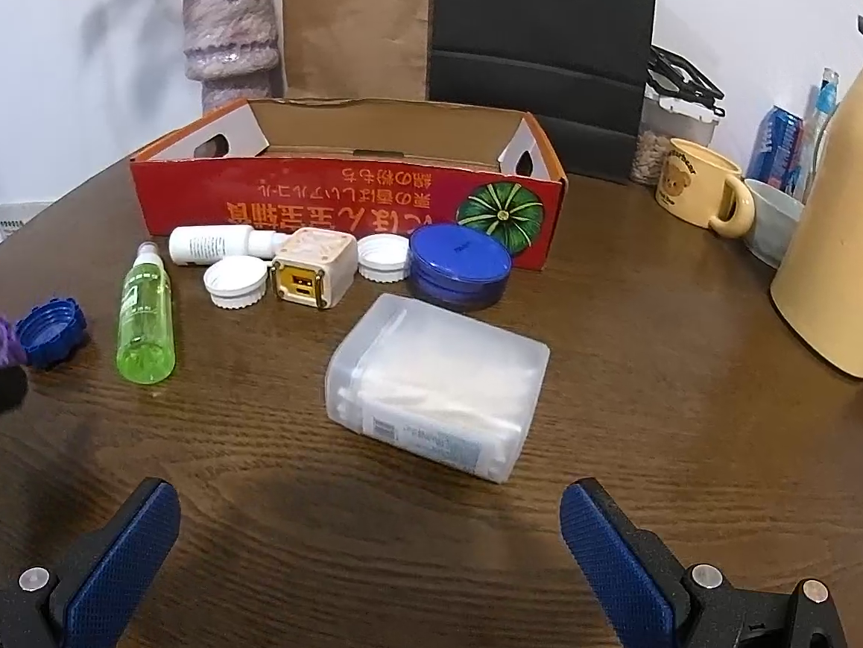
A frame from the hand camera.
> If a laser pointer's dot moved from the white bottle at (193, 244) to the yellow mug on a screen displaying this picture, would it travel left or right?
right
> After a horizontal flip of the image, would the yellow mug sit on the left side of the white bottle at (193, 244)?
yes
